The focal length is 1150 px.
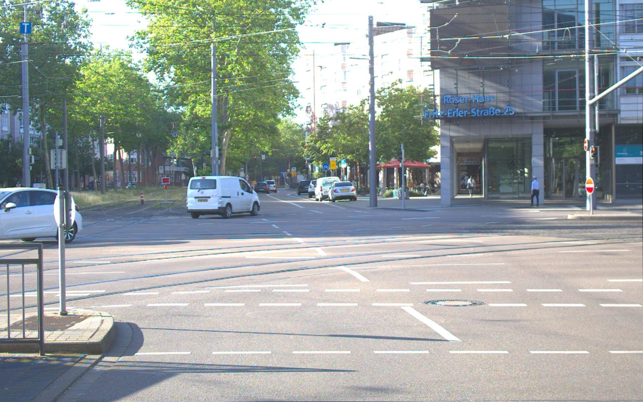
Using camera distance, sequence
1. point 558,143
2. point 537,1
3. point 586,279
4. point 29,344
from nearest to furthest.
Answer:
point 29,344
point 586,279
point 537,1
point 558,143

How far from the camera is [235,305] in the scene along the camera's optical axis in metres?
14.2

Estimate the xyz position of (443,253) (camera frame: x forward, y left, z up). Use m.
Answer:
(24.16, -2.63, -1.18)

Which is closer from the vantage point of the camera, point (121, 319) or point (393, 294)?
point (121, 319)

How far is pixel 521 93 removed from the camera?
207 feet

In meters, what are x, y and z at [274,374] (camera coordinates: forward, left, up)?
(9.17, 0.36, -1.41)

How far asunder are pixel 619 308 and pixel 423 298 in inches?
99.0

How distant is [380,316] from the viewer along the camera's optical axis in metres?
13.2

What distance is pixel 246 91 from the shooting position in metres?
78.8

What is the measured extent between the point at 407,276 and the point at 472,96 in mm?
45498

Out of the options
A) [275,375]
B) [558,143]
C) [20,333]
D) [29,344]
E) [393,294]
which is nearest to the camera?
[275,375]

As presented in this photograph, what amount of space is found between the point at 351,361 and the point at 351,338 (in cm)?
146

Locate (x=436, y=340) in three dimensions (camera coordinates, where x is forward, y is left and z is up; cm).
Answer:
(1118, -114, -139)

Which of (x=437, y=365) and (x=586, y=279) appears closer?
(x=437, y=365)

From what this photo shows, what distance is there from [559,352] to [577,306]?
155 inches

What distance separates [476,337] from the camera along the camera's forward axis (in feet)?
37.3

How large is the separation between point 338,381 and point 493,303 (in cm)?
610

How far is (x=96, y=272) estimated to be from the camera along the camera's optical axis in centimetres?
1995

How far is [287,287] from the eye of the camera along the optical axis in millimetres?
16587

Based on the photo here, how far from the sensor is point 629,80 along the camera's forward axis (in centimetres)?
6040

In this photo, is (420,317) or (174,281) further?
(174,281)

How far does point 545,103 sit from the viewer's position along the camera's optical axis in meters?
62.6

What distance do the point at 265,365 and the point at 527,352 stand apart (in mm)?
2508
